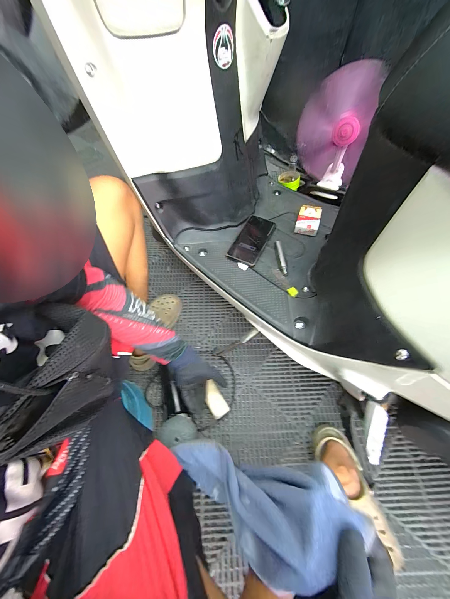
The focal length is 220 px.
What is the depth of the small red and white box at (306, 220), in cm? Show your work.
Edge pixels: (311, 205), (305, 235)
True span: about 8.7 cm
Apparent span = sqrt((311 - 305)^2 + (235 - 205)^2) = 31 px
Depth = focal length * true span / apparent span = 220 * 8.7 / 31 = 61.7 cm
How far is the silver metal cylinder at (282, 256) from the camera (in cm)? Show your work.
Edge pixels: (276, 240), (285, 276)
True span: about 9.4 cm
Apparent span = sqrt((285 - 276)^2 + (276 - 240)^2) = 37 px
Depth = focal length * true span / apparent span = 220 * 9.4 / 37 = 55.9 cm
